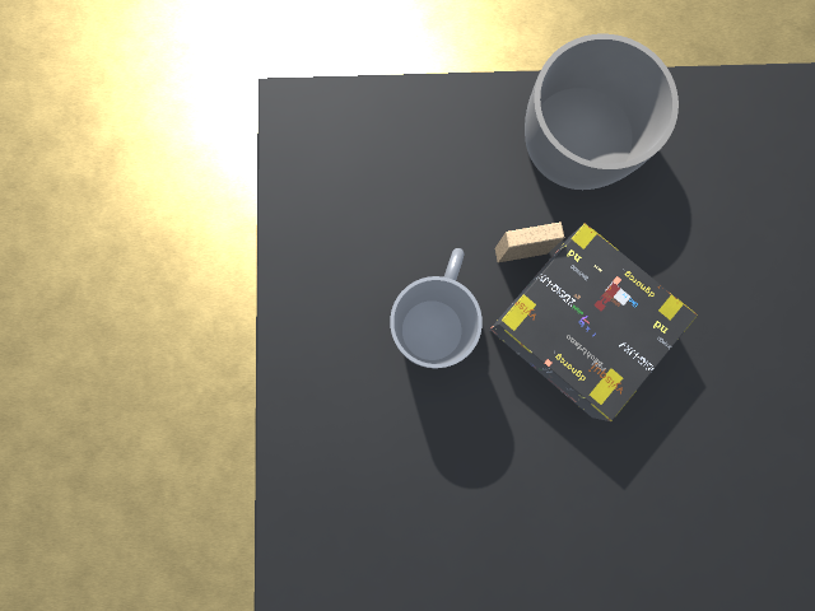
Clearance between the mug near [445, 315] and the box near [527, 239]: 4 centimetres
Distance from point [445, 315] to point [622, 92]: 27 centimetres
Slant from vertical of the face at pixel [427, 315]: 90°
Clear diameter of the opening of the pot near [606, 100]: 11 centimetres
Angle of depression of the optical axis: 82°
